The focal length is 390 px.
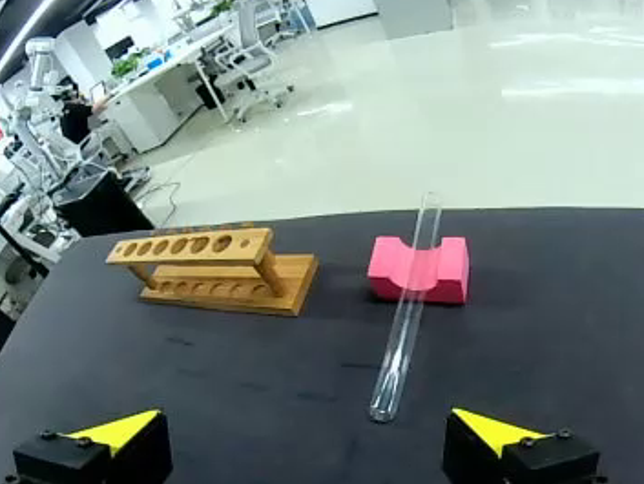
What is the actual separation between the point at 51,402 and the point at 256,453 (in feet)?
1.147

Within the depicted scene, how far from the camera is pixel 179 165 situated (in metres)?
2.953

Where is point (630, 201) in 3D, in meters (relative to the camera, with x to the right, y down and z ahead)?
(1.284, -0.208, 1.230)

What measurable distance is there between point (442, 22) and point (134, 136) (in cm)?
320.2

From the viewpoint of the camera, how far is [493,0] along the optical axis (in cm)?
339.6

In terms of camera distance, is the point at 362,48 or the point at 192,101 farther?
the point at 192,101

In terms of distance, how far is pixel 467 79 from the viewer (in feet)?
7.677

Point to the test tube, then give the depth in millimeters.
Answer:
(405, 331), 307 millimeters

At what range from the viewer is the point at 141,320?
0.449 metres

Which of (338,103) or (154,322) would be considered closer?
(154,322)

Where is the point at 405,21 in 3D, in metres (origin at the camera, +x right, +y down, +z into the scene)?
(0.789, -2.120, 3.184)

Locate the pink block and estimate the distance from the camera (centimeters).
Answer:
(418, 269), 31.8 centimeters

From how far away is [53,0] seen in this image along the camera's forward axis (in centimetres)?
340.4

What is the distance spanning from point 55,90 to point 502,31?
368.6 cm

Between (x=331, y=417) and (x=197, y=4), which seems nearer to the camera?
(x=331, y=417)

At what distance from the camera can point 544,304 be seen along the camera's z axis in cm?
27.3

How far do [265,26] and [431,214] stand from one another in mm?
5280

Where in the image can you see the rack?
(216, 267)

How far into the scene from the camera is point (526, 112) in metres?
1.869

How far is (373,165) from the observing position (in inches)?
77.47
